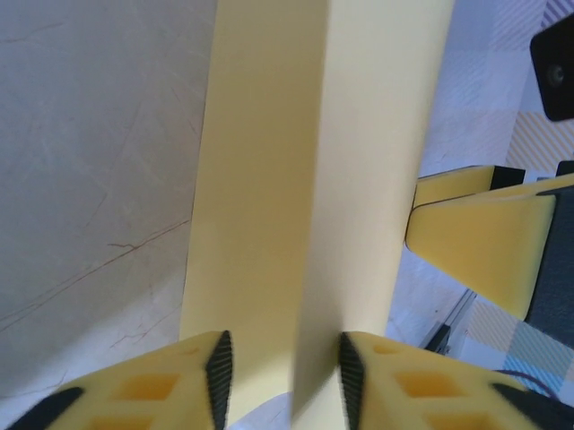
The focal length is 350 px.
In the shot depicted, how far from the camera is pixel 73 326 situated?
0.295 feet

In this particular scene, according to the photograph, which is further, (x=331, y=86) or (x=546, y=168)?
(x=546, y=168)

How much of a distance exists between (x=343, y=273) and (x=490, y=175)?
0.395 ft

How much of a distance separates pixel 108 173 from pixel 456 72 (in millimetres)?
263

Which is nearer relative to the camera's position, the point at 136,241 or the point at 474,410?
the point at 474,410

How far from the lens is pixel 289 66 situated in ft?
0.289

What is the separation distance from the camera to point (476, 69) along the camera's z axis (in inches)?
11.63

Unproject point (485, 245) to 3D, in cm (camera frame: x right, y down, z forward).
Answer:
(5.9, 0.8, 10.1)

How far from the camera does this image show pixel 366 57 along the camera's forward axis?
90 mm

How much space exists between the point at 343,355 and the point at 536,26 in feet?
1.794

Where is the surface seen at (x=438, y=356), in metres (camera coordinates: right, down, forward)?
(0.032, 0.029, 0.072)

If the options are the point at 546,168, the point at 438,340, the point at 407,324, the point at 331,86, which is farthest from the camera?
the point at 546,168

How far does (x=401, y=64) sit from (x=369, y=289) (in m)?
0.068

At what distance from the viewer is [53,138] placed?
0.076m

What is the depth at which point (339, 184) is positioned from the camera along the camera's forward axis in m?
0.090

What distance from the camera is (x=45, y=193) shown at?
77 millimetres

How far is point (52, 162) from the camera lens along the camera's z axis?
7.7 cm

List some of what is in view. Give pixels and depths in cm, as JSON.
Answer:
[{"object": "sheet", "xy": [269, 180], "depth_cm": 9.5}]
